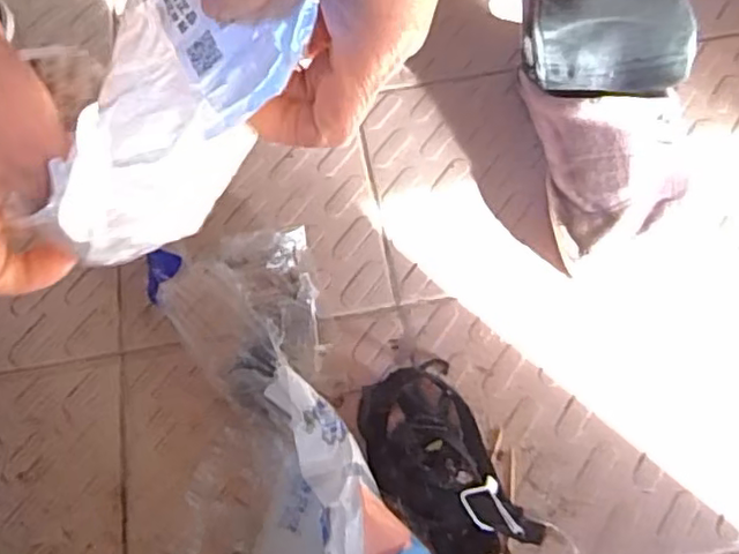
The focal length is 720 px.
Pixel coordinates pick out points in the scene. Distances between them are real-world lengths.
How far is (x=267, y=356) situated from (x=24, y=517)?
186 mm

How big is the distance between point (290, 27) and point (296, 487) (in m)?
0.278

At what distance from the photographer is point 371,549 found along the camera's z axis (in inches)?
15.55

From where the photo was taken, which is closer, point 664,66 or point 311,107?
point 311,107

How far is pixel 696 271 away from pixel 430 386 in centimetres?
23.7

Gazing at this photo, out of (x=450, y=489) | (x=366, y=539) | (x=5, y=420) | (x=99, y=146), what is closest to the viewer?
(x=99, y=146)

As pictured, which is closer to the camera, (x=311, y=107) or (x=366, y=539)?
(x=311, y=107)

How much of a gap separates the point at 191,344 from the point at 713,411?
1.301ft

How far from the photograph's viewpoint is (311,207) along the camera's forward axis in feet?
1.840

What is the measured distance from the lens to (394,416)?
1.570 ft

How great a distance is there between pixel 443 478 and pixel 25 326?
319 mm

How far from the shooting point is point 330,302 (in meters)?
0.518

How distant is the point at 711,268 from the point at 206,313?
0.383 m

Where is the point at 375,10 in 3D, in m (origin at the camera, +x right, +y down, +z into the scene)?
(0.002, -0.086, 0.233)

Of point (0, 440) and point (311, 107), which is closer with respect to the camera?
point (311, 107)

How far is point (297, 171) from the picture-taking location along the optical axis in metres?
0.574

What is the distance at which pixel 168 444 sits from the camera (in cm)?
47.5

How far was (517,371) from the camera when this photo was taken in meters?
0.491

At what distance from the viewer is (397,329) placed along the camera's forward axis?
51.0 cm

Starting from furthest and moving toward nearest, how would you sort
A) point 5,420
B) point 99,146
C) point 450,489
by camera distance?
point 5,420 → point 450,489 → point 99,146

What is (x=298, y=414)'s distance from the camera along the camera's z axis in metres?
0.420

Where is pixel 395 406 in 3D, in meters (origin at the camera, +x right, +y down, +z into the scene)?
(0.017, 0.087, 0.478)

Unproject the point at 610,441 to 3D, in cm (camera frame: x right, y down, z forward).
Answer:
(15.6, 10.7, 46.6)
